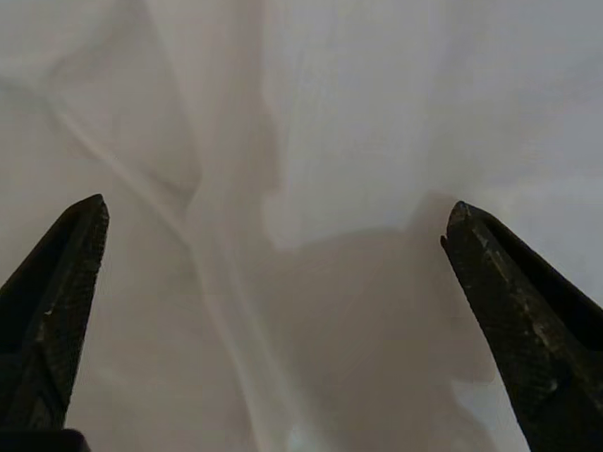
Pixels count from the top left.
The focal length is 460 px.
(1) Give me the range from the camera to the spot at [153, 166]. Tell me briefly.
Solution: The spot at [153, 166] sits 0.127 meters from the camera.
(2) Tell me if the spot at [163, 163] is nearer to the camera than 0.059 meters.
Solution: no
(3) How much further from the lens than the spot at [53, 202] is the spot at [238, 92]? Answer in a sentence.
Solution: The depth gap between the spot at [53, 202] and the farther spot at [238, 92] is 0.034 meters.
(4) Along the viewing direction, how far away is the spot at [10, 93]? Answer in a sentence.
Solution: The range from the camera to the spot at [10, 93] is 0.107 meters.
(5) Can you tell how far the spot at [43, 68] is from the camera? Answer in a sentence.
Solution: The spot at [43, 68] appears at a camera distance of 0.113 meters.
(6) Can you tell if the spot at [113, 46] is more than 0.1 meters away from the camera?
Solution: yes
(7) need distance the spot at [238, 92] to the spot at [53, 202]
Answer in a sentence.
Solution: Measured in 3D, the distance from the spot at [238, 92] to the spot at [53, 202] is 0.067 meters.
